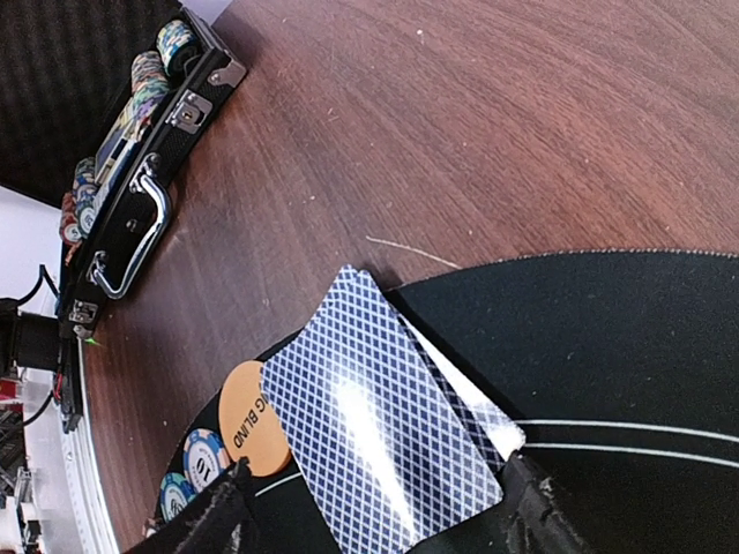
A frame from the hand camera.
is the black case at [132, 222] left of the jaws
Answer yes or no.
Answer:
yes
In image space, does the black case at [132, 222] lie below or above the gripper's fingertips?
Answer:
above
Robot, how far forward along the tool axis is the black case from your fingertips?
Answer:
191 mm
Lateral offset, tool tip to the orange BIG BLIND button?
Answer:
52 mm left
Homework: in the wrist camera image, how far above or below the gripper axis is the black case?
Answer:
20 mm up
